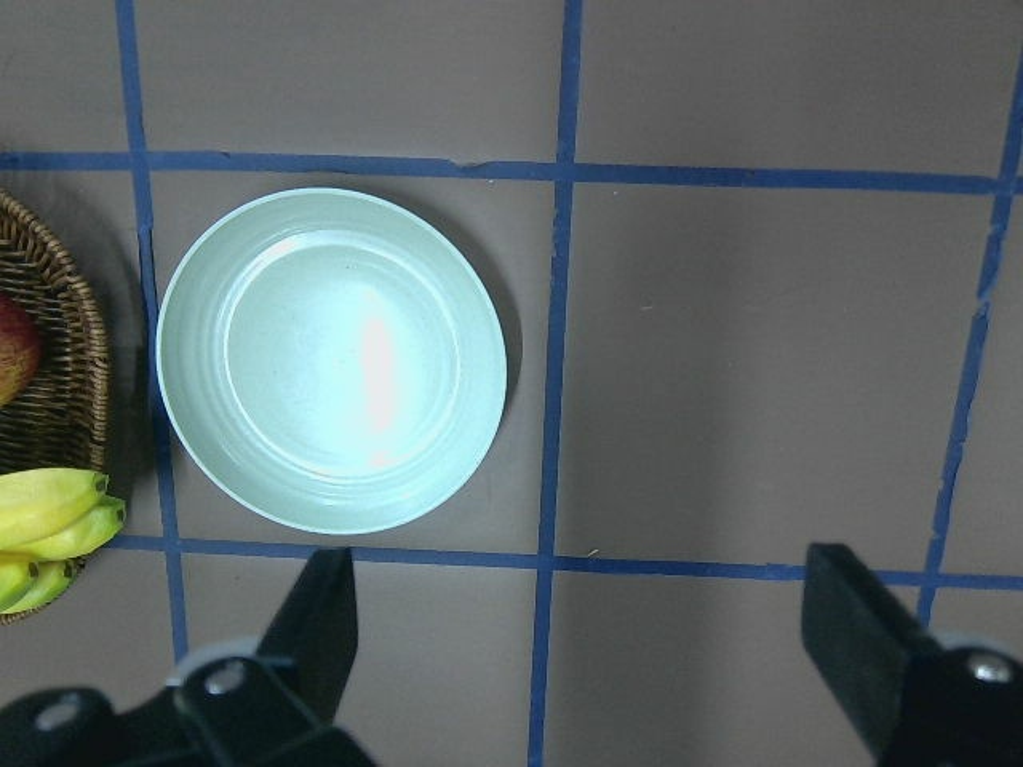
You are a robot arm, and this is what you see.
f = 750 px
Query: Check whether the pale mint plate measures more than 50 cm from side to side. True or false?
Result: False
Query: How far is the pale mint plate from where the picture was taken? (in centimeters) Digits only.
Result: 43.2
